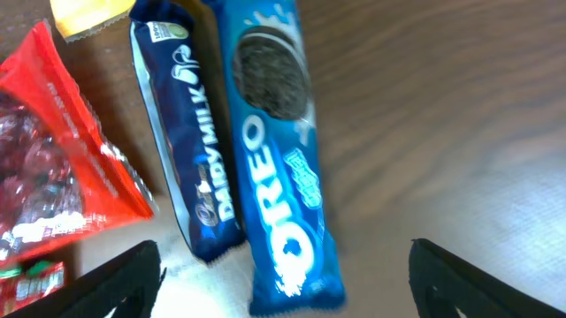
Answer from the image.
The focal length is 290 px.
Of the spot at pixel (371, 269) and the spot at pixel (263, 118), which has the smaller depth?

The spot at pixel (263, 118)

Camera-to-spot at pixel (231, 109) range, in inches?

~5.6 inches

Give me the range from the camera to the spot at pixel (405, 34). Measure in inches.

~7.5 inches

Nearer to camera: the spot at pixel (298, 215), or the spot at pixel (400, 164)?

The spot at pixel (298, 215)

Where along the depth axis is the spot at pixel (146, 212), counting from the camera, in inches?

~6.3 inches

